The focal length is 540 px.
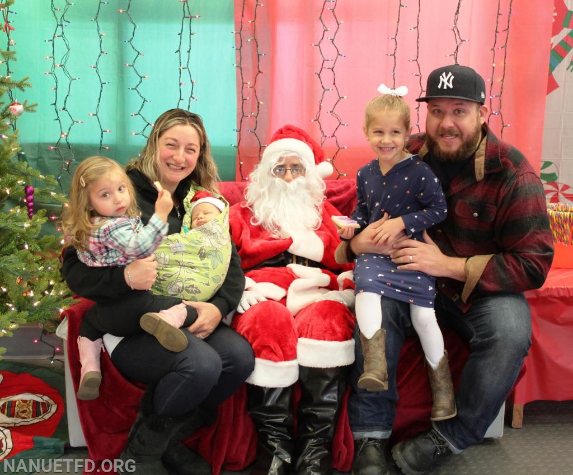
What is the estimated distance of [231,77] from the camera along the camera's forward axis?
3.14 metres

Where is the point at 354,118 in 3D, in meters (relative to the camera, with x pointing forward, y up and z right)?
(3.20, 0.70, 0.40)

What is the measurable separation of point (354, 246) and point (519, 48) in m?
1.78

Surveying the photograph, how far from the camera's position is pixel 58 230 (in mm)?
3117

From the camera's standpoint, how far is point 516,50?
124 inches

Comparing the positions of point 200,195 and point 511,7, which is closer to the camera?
point 200,195

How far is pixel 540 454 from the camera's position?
2.30 m

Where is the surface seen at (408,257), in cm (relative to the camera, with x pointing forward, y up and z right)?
(212, -8, 48)

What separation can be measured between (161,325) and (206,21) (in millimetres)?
2003

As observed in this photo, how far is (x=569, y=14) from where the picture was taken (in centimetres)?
327

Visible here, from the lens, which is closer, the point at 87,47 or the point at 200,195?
the point at 200,195

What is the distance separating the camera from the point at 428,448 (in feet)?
6.86

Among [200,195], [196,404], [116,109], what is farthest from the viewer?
[116,109]

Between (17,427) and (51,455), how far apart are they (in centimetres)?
28

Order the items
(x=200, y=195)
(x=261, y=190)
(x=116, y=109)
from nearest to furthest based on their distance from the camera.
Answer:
(x=200, y=195), (x=261, y=190), (x=116, y=109)

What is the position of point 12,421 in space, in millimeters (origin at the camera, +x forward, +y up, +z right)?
(2412, -820, -1224)

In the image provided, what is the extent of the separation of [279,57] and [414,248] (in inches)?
60.9

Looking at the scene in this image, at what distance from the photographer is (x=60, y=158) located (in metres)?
3.16

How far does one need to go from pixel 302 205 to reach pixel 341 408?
987 millimetres

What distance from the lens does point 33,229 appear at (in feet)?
8.93

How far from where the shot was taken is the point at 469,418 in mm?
2047

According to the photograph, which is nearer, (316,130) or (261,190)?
(261,190)

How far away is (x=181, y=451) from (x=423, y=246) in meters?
1.23
